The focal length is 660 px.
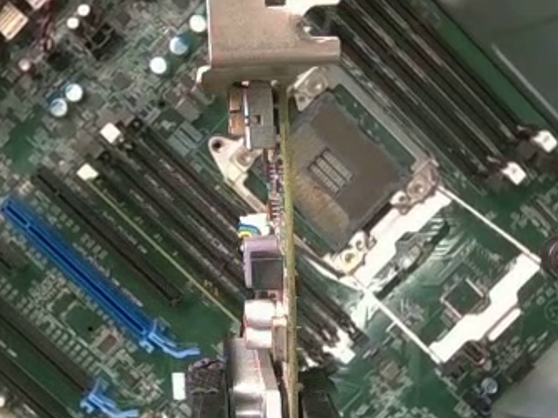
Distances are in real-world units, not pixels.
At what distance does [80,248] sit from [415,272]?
0.531ft

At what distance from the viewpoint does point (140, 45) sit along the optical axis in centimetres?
29.9

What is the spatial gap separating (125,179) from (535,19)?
0.610 feet

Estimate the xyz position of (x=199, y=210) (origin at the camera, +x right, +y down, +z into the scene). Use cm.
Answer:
(-3.8, 0.1, 30.7)

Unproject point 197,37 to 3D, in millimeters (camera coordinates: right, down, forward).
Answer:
(-38, -80, 301)

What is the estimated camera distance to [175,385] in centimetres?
31.8

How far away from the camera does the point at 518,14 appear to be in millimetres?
272

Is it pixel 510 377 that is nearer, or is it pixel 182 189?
pixel 182 189

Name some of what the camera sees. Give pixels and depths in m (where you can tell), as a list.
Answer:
- open cpu socket [342,162]: 0.315 m
- gpu [279,225]

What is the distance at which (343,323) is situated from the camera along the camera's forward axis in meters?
0.320

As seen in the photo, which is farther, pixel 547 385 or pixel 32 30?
pixel 547 385

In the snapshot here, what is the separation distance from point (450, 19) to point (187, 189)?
148 mm

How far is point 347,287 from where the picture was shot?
0.322 m

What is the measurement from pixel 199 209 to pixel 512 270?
13.9cm

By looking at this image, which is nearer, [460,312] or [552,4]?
[552,4]

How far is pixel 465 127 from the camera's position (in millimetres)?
319

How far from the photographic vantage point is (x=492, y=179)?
31.3cm

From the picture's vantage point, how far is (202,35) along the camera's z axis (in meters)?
0.300
